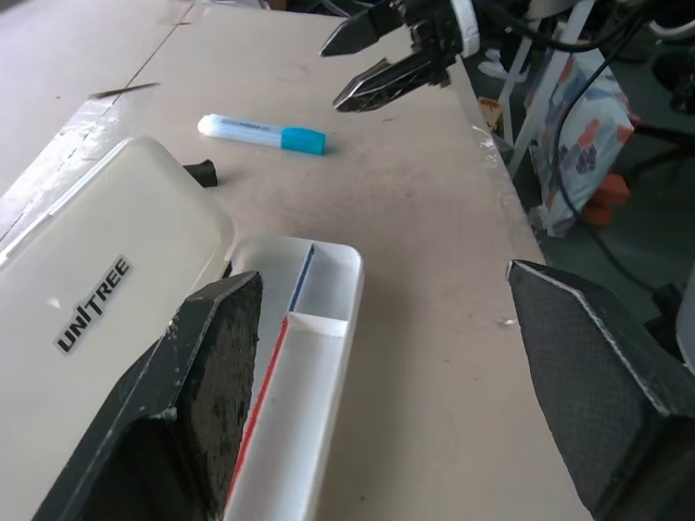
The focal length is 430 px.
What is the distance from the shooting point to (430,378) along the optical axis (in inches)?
9.50

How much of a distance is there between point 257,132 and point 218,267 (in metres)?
0.17

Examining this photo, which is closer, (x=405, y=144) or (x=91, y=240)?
(x=91, y=240)

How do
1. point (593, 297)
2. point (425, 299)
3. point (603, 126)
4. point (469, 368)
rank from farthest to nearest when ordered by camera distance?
point (603, 126) > point (425, 299) > point (469, 368) > point (593, 297)

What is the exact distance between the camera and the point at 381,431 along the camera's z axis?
21.6 centimetres

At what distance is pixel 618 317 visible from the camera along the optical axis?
0.07 meters

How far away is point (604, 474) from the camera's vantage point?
6.6 centimetres

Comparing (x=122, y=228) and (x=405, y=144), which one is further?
(x=405, y=144)

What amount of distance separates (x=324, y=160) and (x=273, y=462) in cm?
25.9

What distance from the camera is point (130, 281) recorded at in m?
0.20

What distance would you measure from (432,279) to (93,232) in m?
0.20

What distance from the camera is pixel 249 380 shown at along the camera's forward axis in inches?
3.61

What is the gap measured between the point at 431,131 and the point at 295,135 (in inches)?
5.43

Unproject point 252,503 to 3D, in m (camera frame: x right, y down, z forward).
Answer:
(-0.041, 0.105, 0.183)

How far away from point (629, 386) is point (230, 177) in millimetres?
330

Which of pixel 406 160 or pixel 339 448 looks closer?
pixel 339 448

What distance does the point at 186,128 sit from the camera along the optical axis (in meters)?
0.39

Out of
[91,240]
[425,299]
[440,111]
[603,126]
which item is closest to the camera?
[91,240]

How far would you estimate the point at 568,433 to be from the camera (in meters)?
0.08

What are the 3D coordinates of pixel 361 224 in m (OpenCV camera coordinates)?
(0.010, -0.027, 0.327)

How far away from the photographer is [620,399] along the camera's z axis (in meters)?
0.06

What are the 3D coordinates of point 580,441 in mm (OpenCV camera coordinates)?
(39, 31, 72)

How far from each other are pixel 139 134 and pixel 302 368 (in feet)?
0.90
